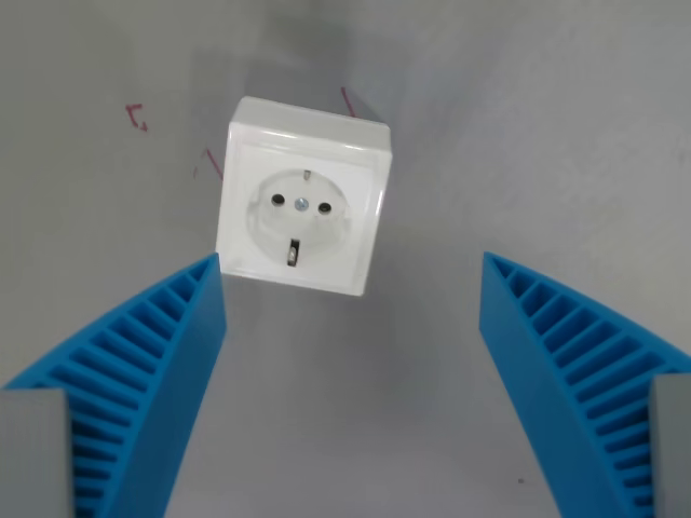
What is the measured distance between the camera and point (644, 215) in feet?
0.991

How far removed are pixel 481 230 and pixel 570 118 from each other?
0.202 ft

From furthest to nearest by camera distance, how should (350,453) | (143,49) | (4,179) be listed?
(350,453) > (4,179) > (143,49)

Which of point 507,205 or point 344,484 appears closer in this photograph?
point 507,205

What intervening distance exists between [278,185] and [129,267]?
0.320 ft

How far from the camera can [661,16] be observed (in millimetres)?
266

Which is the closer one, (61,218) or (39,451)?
(39,451)

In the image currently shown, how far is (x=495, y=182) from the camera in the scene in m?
0.294

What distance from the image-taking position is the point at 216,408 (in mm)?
342

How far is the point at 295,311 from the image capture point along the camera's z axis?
0.320 m

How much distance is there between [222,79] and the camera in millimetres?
272

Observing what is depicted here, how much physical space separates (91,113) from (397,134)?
13.0 cm

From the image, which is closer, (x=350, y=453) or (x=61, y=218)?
(x=61, y=218)

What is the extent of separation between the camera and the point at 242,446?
354mm

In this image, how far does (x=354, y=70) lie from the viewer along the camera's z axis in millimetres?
272

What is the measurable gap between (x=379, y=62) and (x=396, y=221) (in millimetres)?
71

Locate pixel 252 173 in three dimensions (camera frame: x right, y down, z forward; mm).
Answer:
(-35, -34, 238)

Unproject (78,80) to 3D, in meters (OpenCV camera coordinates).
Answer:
(-0.112, -0.076, 0.271)

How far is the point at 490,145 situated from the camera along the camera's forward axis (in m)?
0.287

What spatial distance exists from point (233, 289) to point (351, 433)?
10.4cm

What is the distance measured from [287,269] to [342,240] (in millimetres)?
24

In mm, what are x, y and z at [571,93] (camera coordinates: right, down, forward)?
(94, -73, 278)

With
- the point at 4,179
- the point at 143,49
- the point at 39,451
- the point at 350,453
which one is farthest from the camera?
the point at 350,453
